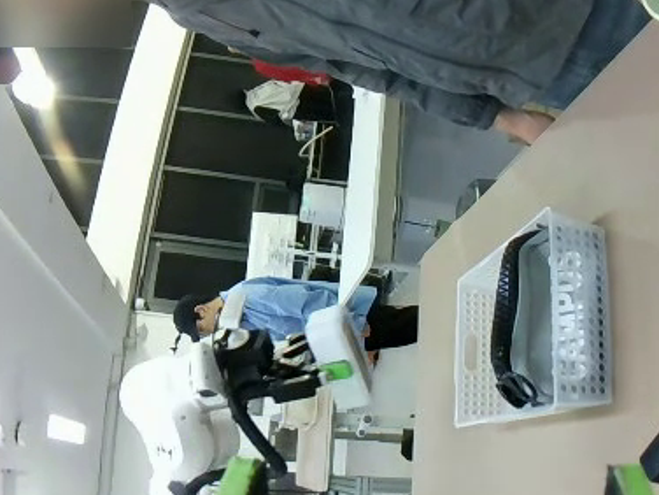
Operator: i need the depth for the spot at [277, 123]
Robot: Roughly 7.27 m.
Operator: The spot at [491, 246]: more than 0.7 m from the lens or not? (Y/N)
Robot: Y.
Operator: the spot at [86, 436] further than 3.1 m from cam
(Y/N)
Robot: Y.
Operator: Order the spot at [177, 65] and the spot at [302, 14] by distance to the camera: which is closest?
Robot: The spot at [302, 14].
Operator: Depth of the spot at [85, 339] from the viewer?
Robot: Roughly 4.92 m.
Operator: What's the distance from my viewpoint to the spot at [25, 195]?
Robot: Roughly 3.59 m.
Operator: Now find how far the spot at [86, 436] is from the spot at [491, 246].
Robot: Roughly 4.80 m.
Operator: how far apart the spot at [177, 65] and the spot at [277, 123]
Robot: Roughly 1.35 m.
